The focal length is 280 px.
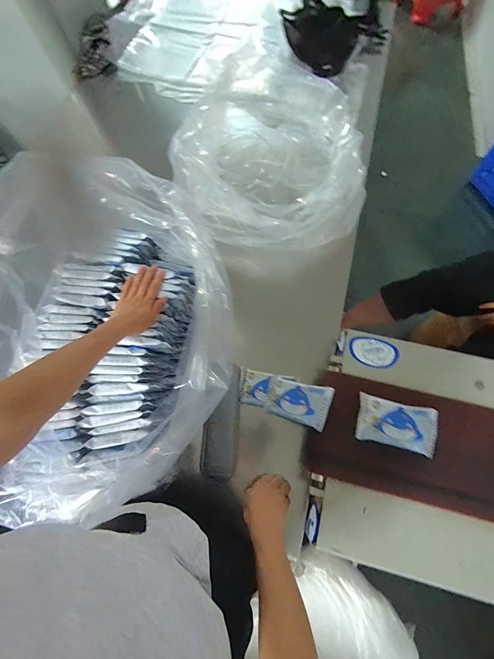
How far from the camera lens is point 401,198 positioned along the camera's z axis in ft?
6.134

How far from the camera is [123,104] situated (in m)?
1.135

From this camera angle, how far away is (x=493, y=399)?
1.873 feet

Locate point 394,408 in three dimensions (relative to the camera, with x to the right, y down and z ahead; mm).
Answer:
(286, 152, 548)

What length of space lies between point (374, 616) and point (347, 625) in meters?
0.066

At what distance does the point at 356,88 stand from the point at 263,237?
0.766 meters

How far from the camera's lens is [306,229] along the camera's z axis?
740 mm

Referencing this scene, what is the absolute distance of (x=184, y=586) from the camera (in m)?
0.228

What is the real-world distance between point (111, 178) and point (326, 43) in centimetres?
107.5

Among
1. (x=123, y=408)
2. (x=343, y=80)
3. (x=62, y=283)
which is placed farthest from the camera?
(x=343, y=80)

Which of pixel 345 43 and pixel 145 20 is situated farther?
pixel 145 20

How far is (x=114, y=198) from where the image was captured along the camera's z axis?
1.669ft

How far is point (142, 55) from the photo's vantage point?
1117 mm

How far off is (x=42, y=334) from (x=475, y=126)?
291.4 centimetres

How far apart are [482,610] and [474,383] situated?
1.110m

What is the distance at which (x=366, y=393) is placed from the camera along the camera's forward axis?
567 mm

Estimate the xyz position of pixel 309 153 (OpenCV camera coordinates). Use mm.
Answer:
(194, -552, 885)

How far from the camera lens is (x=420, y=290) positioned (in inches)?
37.63

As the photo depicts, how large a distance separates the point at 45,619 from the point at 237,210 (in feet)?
2.278

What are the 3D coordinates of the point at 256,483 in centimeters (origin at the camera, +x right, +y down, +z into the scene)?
(2.0, 31.4, 57.8)

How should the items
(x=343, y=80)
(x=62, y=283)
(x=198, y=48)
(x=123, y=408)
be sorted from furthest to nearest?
(x=198, y=48) > (x=343, y=80) > (x=62, y=283) > (x=123, y=408)

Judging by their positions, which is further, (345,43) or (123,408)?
(345,43)

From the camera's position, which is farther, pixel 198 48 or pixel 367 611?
pixel 198 48
